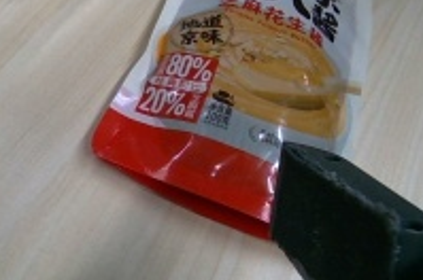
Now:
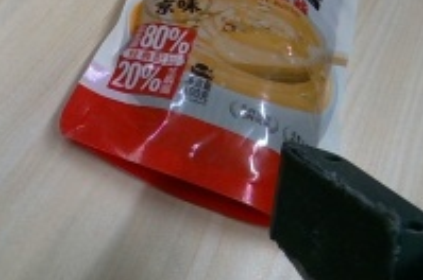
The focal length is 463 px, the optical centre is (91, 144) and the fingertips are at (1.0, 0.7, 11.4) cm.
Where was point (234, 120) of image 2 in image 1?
[253, 143]
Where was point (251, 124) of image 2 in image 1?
[269, 147]
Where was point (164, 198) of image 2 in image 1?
[188, 215]
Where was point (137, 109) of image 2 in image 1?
[163, 131]
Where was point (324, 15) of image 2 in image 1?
[338, 47]
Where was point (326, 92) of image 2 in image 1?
[340, 119]
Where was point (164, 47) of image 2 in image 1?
[188, 75]
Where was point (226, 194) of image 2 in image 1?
[244, 211]
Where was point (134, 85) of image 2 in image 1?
[160, 110]
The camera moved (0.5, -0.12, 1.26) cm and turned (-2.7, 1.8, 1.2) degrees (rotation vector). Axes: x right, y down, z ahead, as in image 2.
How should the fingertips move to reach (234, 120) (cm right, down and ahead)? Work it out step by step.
Match in image 1: (253, 143)
Lens distortion: small
Without the rotation = (253, 143) rotated by (2.7, -1.8, -1.2) degrees = (237, 118)
Disparity in x = 237 − 234 = 3 px, too small to triangulate
Estimated depth ≈ 14.4 cm
Right of the camera = (x − centre x) × depth / focal length = (234 − 91) × 14.4 / 463 = 4.4 cm
Down from the camera = (y − centre y) × depth / focal length = (120 − 144) × 14.4 / 463 = -0.7 cm
Offset = (right, down, depth) − fingertips = (4.4, -0.7, 14.4) − (1.0, 0.7, 11.4) = (3.4, -1.4, 3.0) cm
Is that point where the fingertips would close? no
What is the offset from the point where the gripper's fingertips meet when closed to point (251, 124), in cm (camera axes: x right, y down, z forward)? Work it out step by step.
Match in image 1: (269, 147)
Lens distortion: small
Without the rotation = (269, 147) rotated by (2.7, -1.8, -1.2) degrees = (252, 122)
Disparity in y = 122 − 124 = -2 px, too small to triangulate
Estimated depth ≈ 14.5 cm
Right of the camera = (x − centre x) × depth / focal length = (251 − 91) × 14.5 / 463 = 5.0 cm
Down from the camera = (y − centre y) × depth / focal length = (124 − 144) × 14.5 / 463 = -0.6 cm
Offset = (right, down, depth) − fingertips = (5.0, -0.6, 14.5) − (1.0, 0.7, 11.4) = (4.0, -1.3, 3.1) cm
Is that point where the fingertips would close? no
